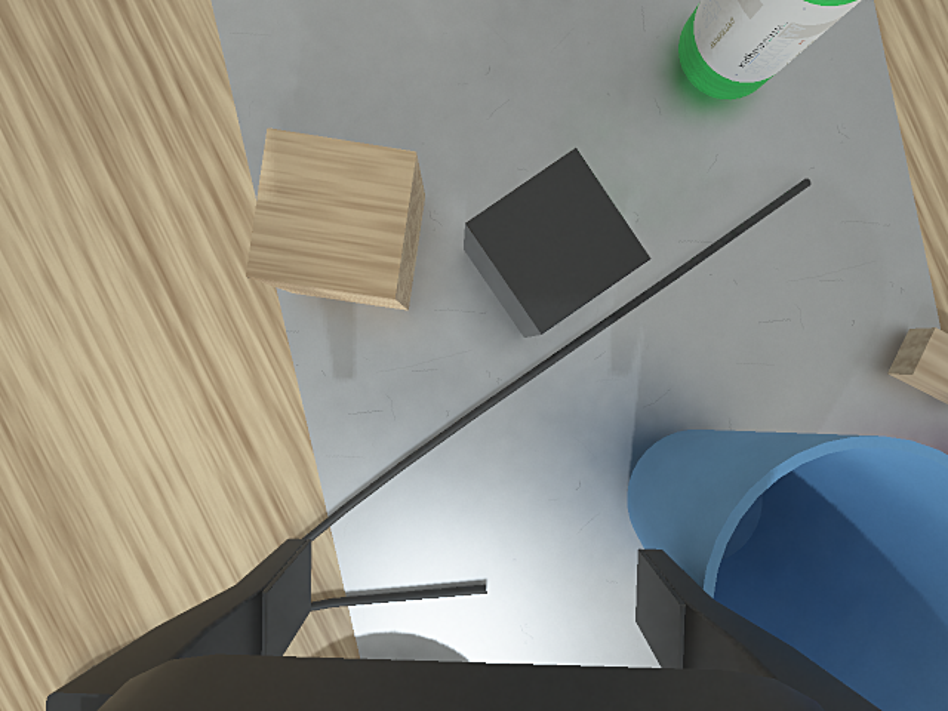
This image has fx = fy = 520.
Operator: Looking at the image, how far left or right of the fingertips is the cup?
Robot: right by 0.131m
Operator: From where this photo was taken, how far away is the cup?
Robot: 0.200m
Operator: Along the gripper's pointing direction, would the cube @ [553, 245] lie beyond a 0.051m advance? (yes/no)
Robot: no
